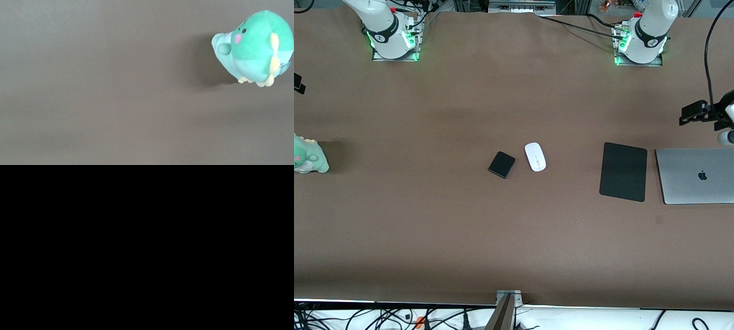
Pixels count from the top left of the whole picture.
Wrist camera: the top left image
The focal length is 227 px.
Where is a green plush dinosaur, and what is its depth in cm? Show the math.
Position in the image: (256, 46)
Edge pixels: (226, 69), (292, 32)
Span in the image = √((292 − 226)² + (69 − 32)²) = 76 px
True span ≈ 14.3 cm
Distance = focal length × true span / span in the image = 227 × 14.3 / 76 = 42.7 cm
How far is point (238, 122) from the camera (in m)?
0.60
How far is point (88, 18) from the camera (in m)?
0.53
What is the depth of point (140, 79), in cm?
56.9
